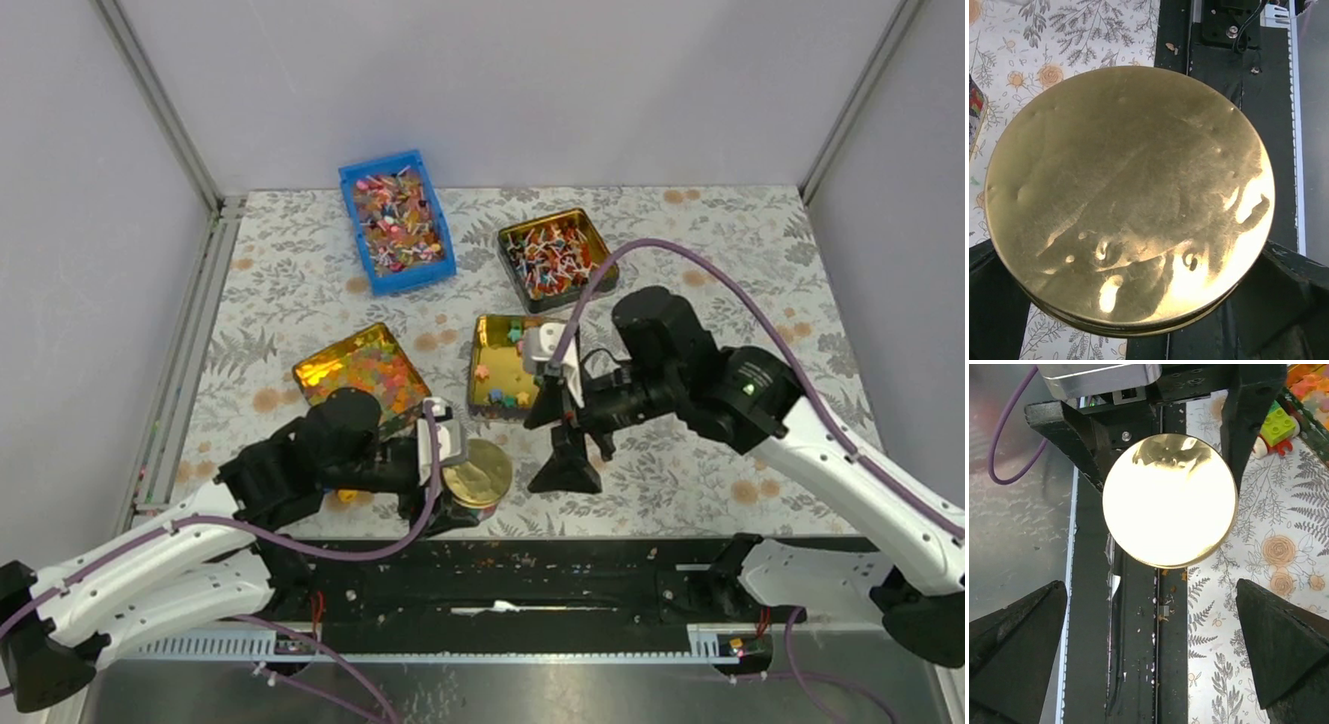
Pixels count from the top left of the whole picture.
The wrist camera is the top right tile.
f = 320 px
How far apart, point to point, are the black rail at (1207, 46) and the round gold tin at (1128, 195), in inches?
I get 14 in.

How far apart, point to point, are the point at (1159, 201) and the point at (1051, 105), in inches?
I get 2 in.

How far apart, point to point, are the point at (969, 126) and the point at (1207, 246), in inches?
I get 12 in.

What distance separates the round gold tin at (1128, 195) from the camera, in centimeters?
9 cm or so.

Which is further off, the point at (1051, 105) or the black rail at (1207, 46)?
The black rail at (1207, 46), I'd say.

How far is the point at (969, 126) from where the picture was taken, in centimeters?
Around 31 cm.

